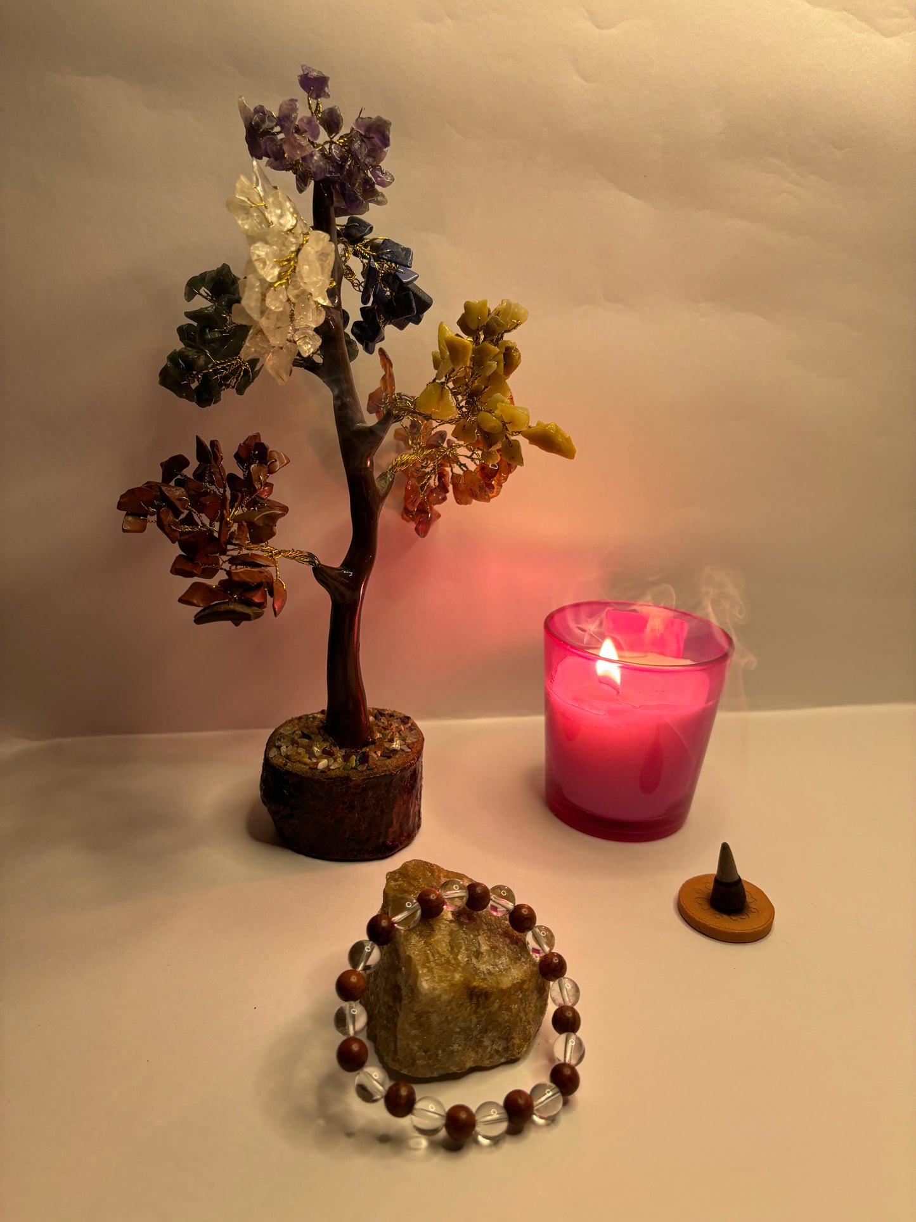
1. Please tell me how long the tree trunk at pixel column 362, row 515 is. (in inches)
7 inches
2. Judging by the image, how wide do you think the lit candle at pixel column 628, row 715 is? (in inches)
3 inches
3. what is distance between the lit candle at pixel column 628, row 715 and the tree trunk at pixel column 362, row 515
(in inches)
4 inches
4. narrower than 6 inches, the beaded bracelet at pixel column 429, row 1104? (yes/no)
yes
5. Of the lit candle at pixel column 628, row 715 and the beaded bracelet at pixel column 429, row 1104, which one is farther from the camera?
the lit candle
